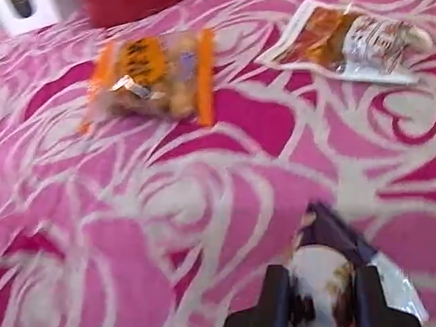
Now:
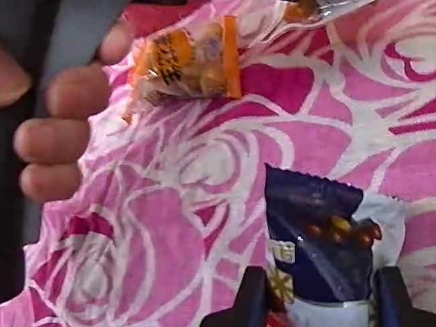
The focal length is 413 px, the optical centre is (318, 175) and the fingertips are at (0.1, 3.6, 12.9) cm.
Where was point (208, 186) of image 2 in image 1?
[176, 224]
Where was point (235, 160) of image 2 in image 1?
[206, 200]
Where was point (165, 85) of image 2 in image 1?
[132, 99]
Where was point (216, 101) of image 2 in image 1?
[184, 125]
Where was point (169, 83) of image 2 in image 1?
[137, 98]
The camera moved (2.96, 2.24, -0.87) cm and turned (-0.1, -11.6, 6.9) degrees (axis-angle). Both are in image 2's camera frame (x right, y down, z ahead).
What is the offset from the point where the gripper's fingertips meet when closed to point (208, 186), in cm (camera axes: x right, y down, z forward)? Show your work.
In image 1: (176, 224)
Lens distortion: small
Corrected for the turn = (176, 224) rotated by (0.1, 11.6, -6.9) degrees = (271, 232)
Parallax in x = 271 − 208 = 63 px
Pixels from centre = 271 − 318 = -47 px
Depth = (focal length × move right − pixels from centre × move ahead) / parallax = (413 × 2.96 − (-47) × (-0.87)) / 63 = (1222.48 − 40.89) / 63 = 1181.59 / 63 = 18.8 cm
Right of the camera = (x − centre x) × depth / focal length = (208 − 318) × 18.8 / 413 = -5.0 cm
Down from the camera = (y − centre y) × depth / focal length = (186 − 175) × 18.8 / 413 = 0.5 cm
Offset = (right, down, depth) − fingertips = (-5.0, 0.5, 18.8) − (0.1, 3.6, 12.9) = (-5.1, -3.1, 5.9) cm
Would the fingertips close on that exact spot? no
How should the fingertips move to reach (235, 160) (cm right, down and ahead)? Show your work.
In image 1: (206, 200)
Lens distortion: small
Corrected for the turn = (206, 200) rotated by (0.1, 11.6, -6.9) degrees = (296, 206)
Parallax in x = 296 − 235 = 61 px
Pixels from centre = 296 − 318 = -22 px
Depth = (focal length × move right − pixels from centre × move ahead) / parallax = (413 × 2.96 − (-22) × (-0.87)) / 61 = (1222.48 − 19.14) / 61 = 1203.34 / 61 = 19.7 cm
Right of the camera = (x − centre x) × depth / focal length = (235 − 318) × 19.7 / 413 = -4.0 cm
Down from the camera = (y − centre y) × depth / focal length = (160 − 175) × 19.7 / 413 = -0.7 cm
Offset = (right, down, depth) − fingertips = (-4.0, -0.7, 19.7) − (0.1, 3.6, 12.9) = (-4.1, -4.3, 6.8) cm
Would the fingertips close on that exact spot? no
